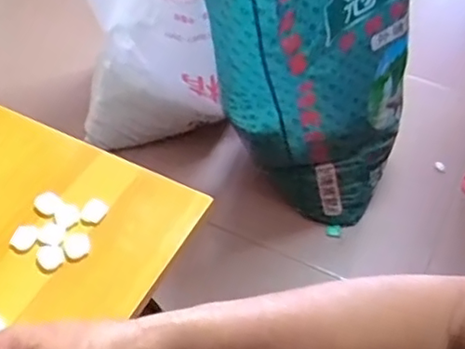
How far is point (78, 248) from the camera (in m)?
0.52
